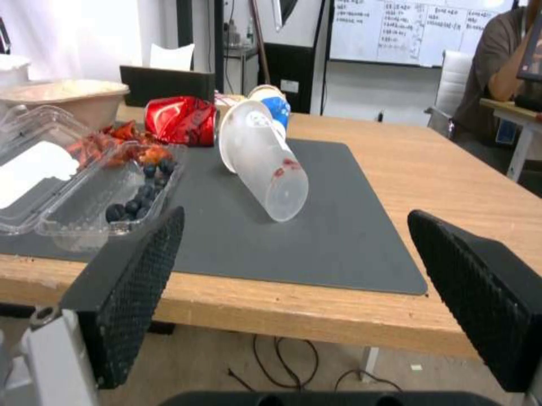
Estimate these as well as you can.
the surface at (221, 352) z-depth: 1078 millimetres
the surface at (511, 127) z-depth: 1272 millimetres
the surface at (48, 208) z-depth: 252 millimetres
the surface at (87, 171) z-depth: 321 millimetres
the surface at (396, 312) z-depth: 225 millimetres
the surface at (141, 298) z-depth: 83 millimetres
